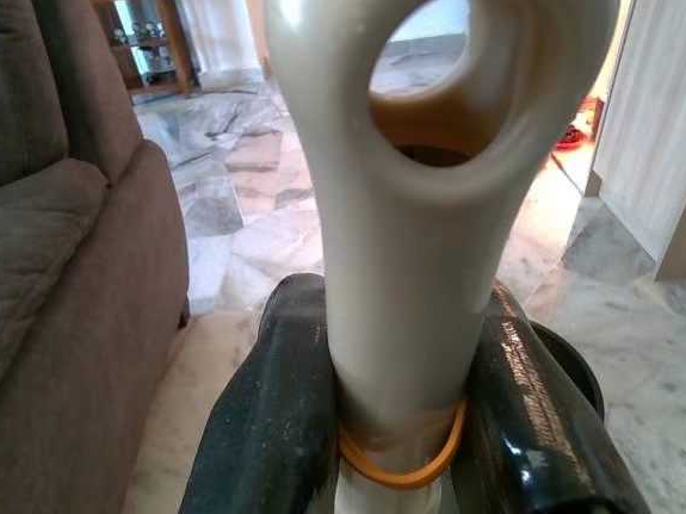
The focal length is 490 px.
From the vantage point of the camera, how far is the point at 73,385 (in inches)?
23.84

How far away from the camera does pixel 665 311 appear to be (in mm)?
1039

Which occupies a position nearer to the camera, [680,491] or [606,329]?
[680,491]

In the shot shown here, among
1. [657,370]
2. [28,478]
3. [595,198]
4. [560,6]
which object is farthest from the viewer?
[595,198]

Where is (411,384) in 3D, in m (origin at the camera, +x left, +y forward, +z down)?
(-0.008, 0.060, 0.016)

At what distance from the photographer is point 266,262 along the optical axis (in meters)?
1.330

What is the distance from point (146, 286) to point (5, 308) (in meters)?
0.330

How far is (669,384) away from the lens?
2.960 feet

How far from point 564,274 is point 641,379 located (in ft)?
1.038

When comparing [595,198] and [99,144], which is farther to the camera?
[595,198]

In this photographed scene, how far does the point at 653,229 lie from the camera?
1127mm

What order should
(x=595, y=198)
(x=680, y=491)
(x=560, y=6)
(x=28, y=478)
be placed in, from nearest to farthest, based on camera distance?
(x=560, y=6) < (x=28, y=478) < (x=680, y=491) < (x=595, y=198)

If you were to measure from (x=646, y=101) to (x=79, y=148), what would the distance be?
1.185m

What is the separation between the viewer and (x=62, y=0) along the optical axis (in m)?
0.801

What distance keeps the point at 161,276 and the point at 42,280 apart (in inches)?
13.13

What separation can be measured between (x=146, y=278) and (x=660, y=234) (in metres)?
1.107

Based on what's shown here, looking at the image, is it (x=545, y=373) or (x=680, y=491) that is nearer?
(x=545, y=373)

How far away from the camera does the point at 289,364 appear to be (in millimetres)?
64

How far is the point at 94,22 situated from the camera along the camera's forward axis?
0.863 m

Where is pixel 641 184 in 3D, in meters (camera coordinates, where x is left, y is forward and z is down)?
(-0.716, 1.153, -0.175)

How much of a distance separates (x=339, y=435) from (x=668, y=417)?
3.335ft

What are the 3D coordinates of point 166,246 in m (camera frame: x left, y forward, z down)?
(0.341, 0.944, -0.021)

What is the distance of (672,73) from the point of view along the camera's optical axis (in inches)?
39.55
